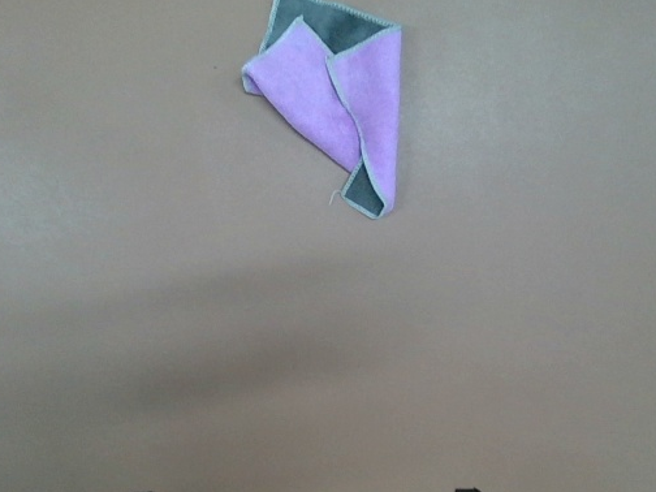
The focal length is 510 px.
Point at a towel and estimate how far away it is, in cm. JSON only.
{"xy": [327, 63], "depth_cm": 53.2}
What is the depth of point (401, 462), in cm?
65.0
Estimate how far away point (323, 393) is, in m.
0.628
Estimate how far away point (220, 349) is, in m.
0.615
